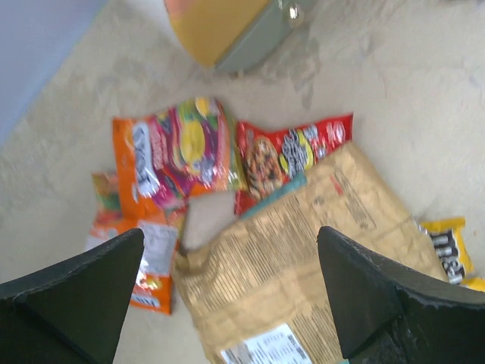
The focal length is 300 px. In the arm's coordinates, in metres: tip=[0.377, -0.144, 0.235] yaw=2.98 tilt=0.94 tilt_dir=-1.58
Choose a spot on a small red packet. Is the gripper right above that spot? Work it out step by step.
Small red packet: at (276, 155)
Going straight down, the gripper lands at: (271, 222)
Gap right in the image ≈ 0.006 m
Gap up in the image ≈ 0.074 m
Image right, in the arm's axes = (cos(yaw), sin(yaw)) = (cos(2.98), sin(2.98)) = (-0.987, 0.161)
Image up, in the arm's axes = (-sin(yaw), cos(yaw)) = (-0.161, -0.987)
Move = gap right * image right + gap up * image up = 0.006 * (-0.987, 0.161) + 0.074 * (-0.161, -0.987) = (-0.018, -0.072) m
Target = tip + move = (0.377, -0.144) + (-0.018, -0.072) = (0.359, -0.216) m
Length of the move = sqrt((-0.018)^2 + (-0.072)^2) = 0.074 m
Lined up (within 0.02 m)? 0.074 >= 0.02, so no
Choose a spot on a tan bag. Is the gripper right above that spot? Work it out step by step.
Tan bag: at (253, 282)
Going straight down, the gripper lands at: (271, 222)
Gap right in the image ≈ -0.021 m
Gap up in the image ≈ -0.066 m
Image right, in the arm's axes = (cos(yaw), sin(yaw)) = (cos(2.98), sin(2.98)) = (-0.987, 0.161)
Image up, in the arm's axes = (-sin(yaw), cos(yaw)) = (-0.161, -0.987)
Move = gap right * image right + gap up * image up = -0.021 * (-0.987, 0.161) + (-0.066) * (-0.161, -0.987) = (0.031, 0.062) m
Target = tip + move = (0.377, -0.144) + (0.031, 0.062) = (0.408, -0.082) m
Length of the move = sqrt(0.031^2 + 0.062^2) = 0.069 m
Lined up (within 0.02 m)? 0.069 >= 0.02, so no
